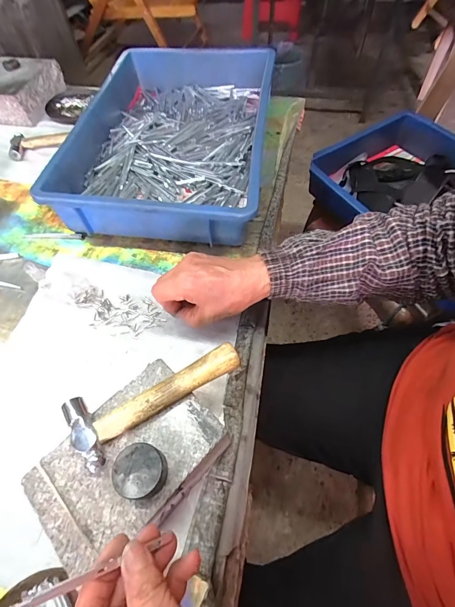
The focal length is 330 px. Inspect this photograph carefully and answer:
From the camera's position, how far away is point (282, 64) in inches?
65.41

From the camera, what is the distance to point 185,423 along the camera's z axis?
282mm

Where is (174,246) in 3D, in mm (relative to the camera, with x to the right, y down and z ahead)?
(-76, -81, 471)

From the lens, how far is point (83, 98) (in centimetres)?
70.6

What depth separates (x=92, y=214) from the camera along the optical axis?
17.32 inches

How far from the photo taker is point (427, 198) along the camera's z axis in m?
0.62

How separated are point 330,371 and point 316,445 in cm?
9.6

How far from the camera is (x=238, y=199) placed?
0.51 m

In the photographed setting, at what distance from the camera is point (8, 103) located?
2.016 ft

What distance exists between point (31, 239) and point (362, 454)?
1.787 ft

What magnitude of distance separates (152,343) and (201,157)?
33.1 centimetres

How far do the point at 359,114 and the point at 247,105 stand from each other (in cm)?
134.9

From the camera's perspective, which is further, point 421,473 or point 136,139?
point 136,139

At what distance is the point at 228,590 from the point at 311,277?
29.0 centimetres

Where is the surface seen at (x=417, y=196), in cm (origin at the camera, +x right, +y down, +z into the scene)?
(35.6, -20.0, 61.7)

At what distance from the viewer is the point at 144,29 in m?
2.06

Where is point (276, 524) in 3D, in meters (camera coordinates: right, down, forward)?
(0.111, 0.505, 0.753)

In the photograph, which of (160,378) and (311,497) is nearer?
(160,378)

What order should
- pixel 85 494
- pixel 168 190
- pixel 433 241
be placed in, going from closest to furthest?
pixel 85 494
pixel 433 241
pixel 168 190

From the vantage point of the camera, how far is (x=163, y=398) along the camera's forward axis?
0.28m

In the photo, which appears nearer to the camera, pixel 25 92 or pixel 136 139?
pixel 136 139

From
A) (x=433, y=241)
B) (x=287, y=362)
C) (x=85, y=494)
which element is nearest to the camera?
(x=85, y=494)

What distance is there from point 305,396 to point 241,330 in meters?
0.13
